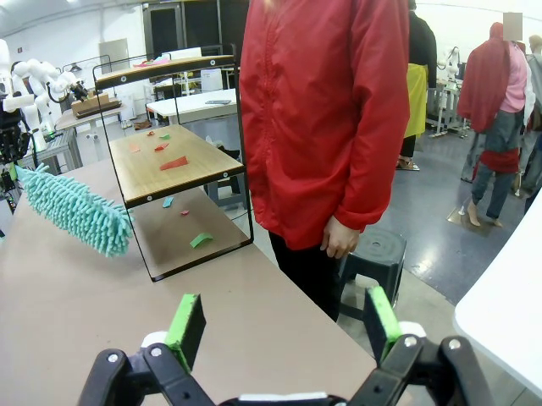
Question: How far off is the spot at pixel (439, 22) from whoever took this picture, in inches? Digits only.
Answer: 176.6

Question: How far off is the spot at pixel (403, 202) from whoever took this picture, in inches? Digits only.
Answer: 92.1

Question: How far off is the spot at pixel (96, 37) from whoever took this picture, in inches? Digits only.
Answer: 189.1

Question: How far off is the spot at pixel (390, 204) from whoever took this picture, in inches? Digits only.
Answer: 92.0

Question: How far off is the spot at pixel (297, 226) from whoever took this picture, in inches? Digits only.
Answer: 25.8

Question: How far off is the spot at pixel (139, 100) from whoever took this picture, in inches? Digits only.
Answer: 202.7

